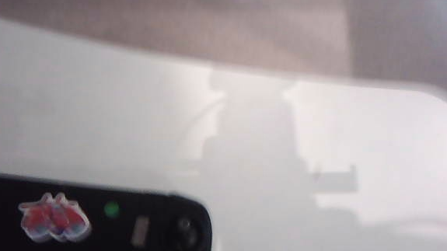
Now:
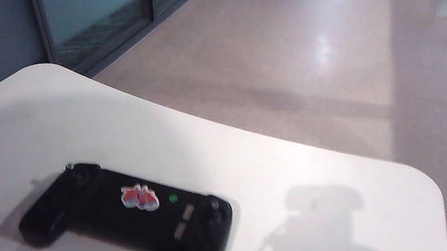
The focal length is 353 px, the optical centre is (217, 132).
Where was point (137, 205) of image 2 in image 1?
[52, 235]
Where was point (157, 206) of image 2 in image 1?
[87, 229]
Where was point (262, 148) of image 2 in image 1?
[232, 91]
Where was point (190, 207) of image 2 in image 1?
[143, 222]
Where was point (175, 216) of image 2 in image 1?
[121, 242]
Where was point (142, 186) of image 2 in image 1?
[56, 197]
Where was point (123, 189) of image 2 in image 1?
[23, 208]
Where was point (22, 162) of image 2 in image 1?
out of view
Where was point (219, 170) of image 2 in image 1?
[177, 137]
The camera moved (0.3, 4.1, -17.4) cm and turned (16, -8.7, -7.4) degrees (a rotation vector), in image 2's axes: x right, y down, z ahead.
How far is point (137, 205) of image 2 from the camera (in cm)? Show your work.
Match in image 1: (52, 235)
Lens distortion: small
Without the rotation = (52, 235) rotated by (-16, 8.7, 7.4) degrees = (80, 322)
Disparity in y = 322 - 205 = 117 px
Pixels from centre = 322 - 132 = 190 px
Depth = (focal length · move down - pixels from centre · move ahead) / disparity = (353 · 4.1 - 190 · (-17.4)) / 117 = (1447.3 - (-3306)) / 117 = 4753.3 / 117 = 40.6 cm
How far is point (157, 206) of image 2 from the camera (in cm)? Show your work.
Match in image 1: (87, 229)
Lens distortion: small
Without the rotation = (87, 229) rotated by (-16, 8.7, 7.4) degrees = (115, 322)
Disparity in y = 322 - 206 = 116 px
Pixels from centre = 322 - 132 = 190 px
Depth = (focal length · move down - pixels from centre · move ahead) / disparity = (353 · 4.1 - 190 · (-17.4)) / 116 = (1447.3 - (-3306)) / 116 = 4753.3 / 116 = 41.0 cm
